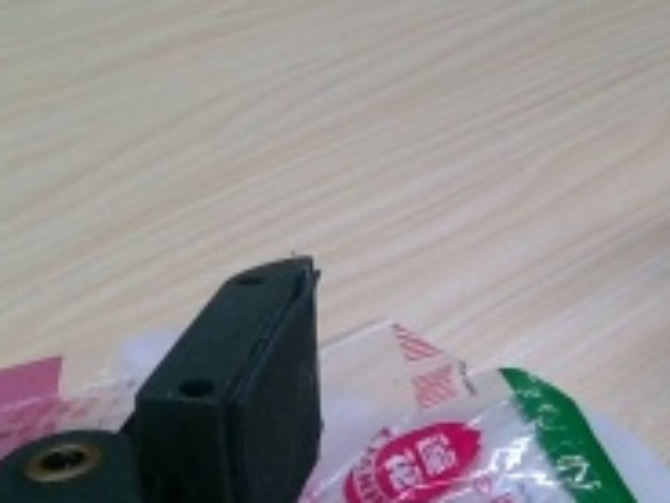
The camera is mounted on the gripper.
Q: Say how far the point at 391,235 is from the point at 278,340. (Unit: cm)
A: ~18.0 cm
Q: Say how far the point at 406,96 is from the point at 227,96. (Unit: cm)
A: ~7.0 cm
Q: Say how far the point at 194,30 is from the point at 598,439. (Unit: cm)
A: ~27.4 cm
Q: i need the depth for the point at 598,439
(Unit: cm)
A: 15.3 cm from the camera.
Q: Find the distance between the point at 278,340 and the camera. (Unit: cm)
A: Roughly 8.8 cm from the viewpoint.
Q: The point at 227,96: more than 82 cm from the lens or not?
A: Nope
